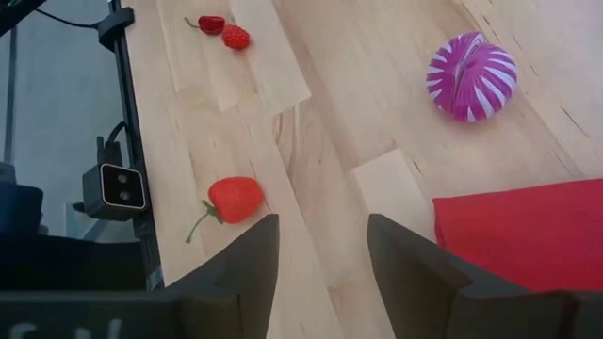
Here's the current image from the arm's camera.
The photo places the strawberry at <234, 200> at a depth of 248 mm.
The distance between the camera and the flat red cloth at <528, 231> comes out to 176 mm.
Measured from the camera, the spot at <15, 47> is 2233 mm away.
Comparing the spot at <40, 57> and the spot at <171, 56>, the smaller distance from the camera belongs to the spot at <171, 56>.
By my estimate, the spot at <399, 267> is 81 mm from the camera.
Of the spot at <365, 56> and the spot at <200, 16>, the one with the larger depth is the spot at <200, 16>.
